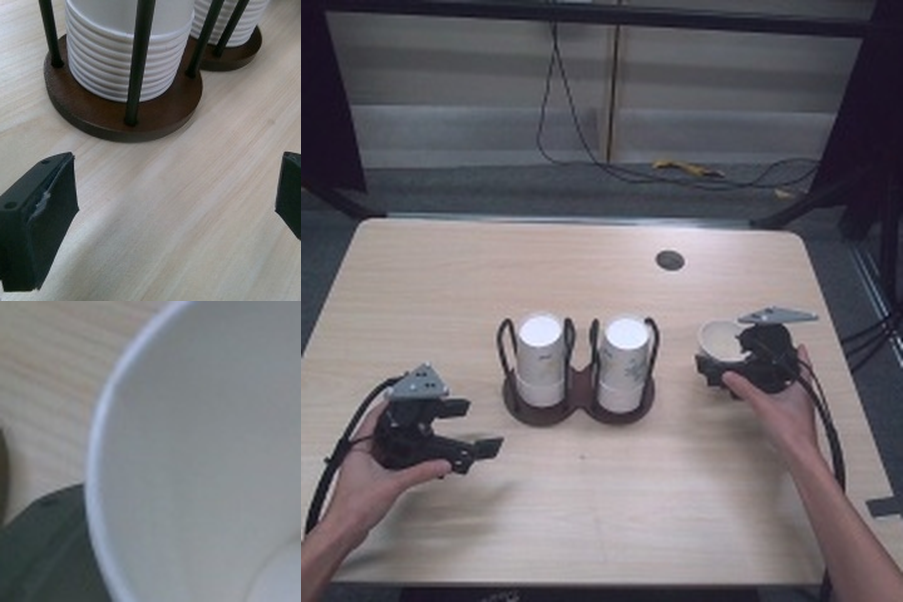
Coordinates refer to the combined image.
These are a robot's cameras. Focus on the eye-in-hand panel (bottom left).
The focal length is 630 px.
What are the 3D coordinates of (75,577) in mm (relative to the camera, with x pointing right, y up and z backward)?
(-9, -16, -83)

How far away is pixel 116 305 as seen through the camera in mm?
212

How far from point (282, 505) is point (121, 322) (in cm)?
10.2

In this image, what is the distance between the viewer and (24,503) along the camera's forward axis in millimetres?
177

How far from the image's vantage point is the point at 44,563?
77 millimetres

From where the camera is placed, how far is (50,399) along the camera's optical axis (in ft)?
0.641

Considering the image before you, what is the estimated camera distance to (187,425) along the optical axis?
0.093 metres

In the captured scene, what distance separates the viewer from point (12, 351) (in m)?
0.210

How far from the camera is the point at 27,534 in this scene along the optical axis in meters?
0.084

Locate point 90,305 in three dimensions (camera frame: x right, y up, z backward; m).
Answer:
(-0.018, 0.047, -0.215)

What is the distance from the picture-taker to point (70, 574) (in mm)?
81

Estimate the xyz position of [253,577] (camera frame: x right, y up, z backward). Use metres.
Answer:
(0.023, -0.028, -0.136)

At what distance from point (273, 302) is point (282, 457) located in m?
0.034

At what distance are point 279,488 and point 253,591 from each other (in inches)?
1.11

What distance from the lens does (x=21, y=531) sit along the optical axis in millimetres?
85
